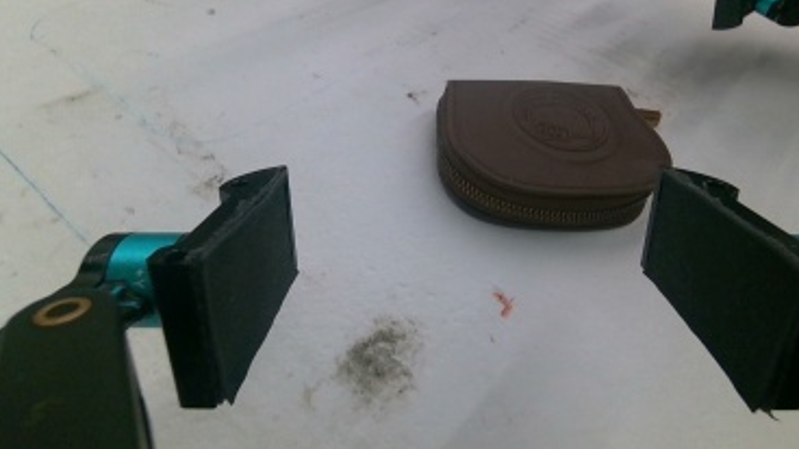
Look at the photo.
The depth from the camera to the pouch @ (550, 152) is 20.9 centimeters.
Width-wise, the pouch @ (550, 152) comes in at 10.9 centimeters.
